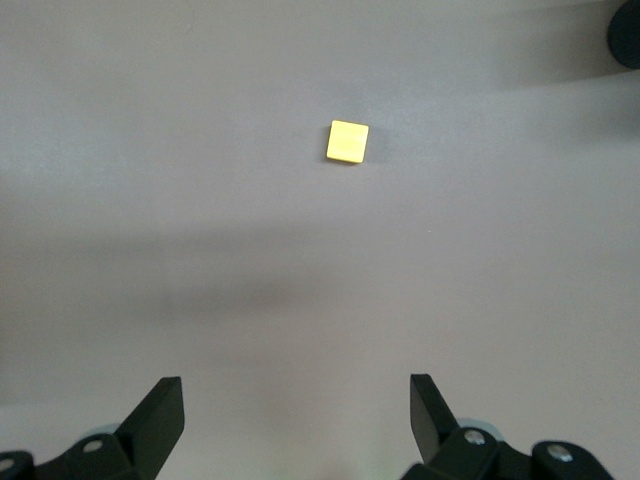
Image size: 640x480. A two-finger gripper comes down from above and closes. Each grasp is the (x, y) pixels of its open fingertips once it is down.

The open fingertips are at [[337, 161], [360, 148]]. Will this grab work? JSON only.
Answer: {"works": false, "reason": "too_narrow"}

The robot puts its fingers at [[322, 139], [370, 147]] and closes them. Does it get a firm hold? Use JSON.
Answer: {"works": true}

